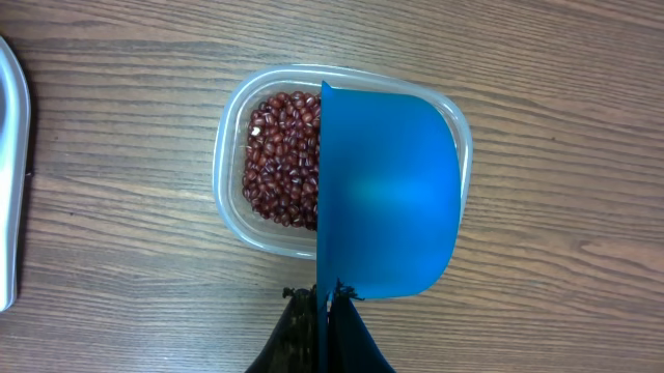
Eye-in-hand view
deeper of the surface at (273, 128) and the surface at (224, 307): The surface at (224, 307)
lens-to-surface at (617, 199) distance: 31.6 cm
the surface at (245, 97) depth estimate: 19.9 cm
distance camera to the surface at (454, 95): 28.7 cm
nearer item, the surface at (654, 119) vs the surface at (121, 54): The surface at (121, 54)
